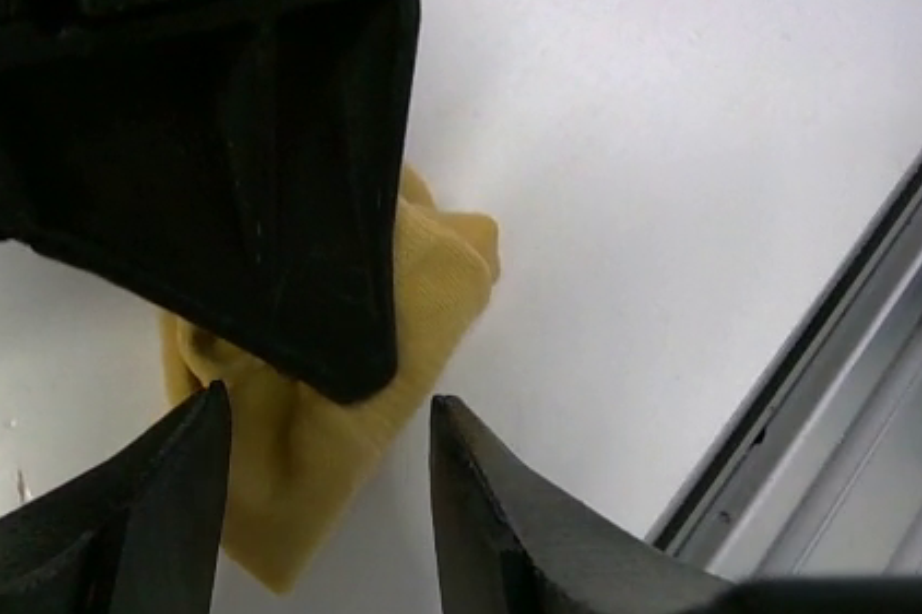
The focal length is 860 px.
Would the aluminium rail at (899, 400) be cut away before the middle if you cropped the photo bit by bit from its right side?
Answer:
yes
Reading the photo right to left like a line of Arabic text, do you come to the mustard-tan sock at (300, 488) after or before the photo's centre?
Answer:
after
To nest the mustard-tan sock at (300, 488) onto the aluminium rail at (899, 400), which horizontal direction must the mustard-tan sock at (300, 488) move as the camera sees it: left or right?
Answer:
right
